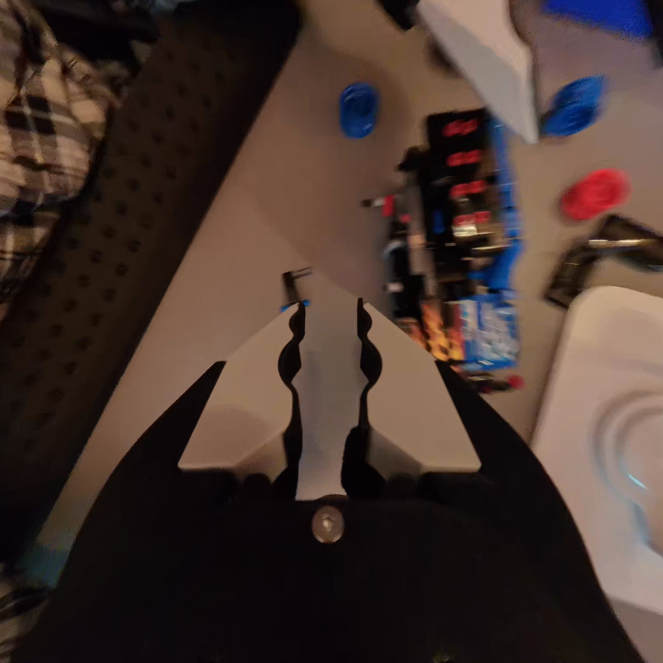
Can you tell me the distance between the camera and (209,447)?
0.066 m

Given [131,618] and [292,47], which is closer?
[131,618]

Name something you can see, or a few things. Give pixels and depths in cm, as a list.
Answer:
- black pegboard [107, 215]: 22.6 cm

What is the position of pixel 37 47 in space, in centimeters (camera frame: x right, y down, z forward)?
(-21.2, -20.4, 20.0)

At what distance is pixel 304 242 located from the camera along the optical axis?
0.240 meters

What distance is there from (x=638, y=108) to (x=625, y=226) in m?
0.107

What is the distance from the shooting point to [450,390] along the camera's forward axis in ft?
0.270

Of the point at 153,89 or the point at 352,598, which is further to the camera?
the point at 153,89

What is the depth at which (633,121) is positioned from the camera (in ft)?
0.754

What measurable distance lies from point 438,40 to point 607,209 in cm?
22.1

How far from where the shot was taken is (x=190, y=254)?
24.3 centimetres

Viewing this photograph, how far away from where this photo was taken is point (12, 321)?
0.224 m

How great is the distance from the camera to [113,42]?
0.295m

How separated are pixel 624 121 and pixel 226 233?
34.6 cm

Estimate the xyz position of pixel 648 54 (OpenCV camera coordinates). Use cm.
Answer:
(26.5, -23.1, 23.2)

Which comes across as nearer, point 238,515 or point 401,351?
point 238,515

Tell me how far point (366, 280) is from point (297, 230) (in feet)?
0.243

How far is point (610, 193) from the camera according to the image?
0.213m
